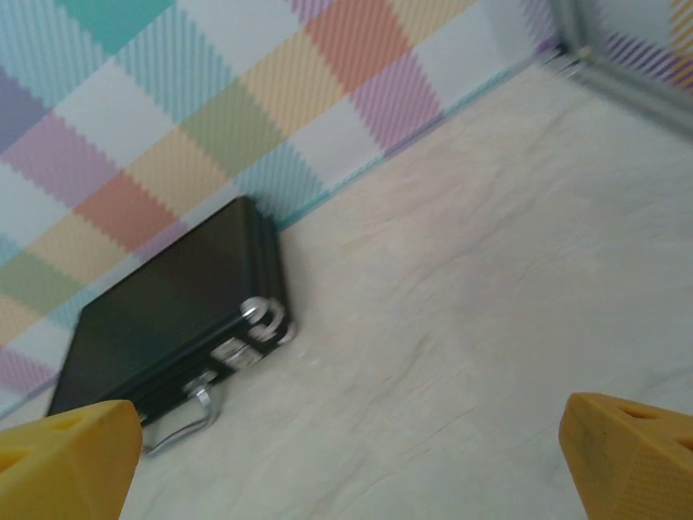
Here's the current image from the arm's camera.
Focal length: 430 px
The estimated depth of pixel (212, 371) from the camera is 404 millimetres.
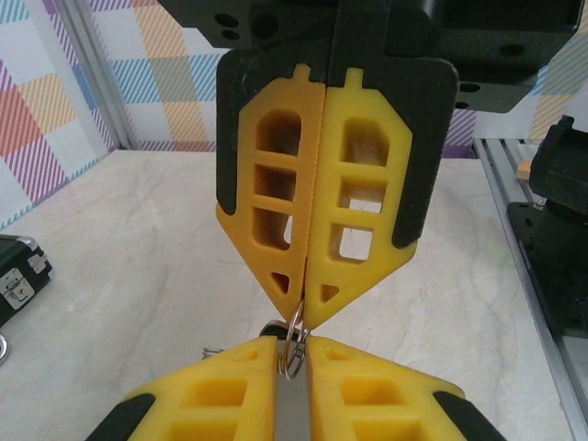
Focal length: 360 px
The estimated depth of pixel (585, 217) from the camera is 321 millimetres.
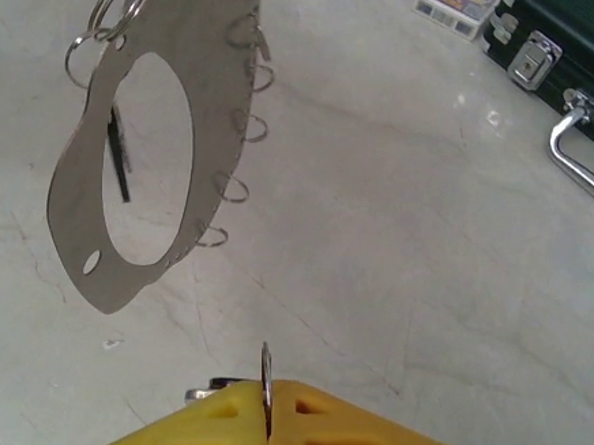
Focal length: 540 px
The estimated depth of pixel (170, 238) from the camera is 327 millimetres.
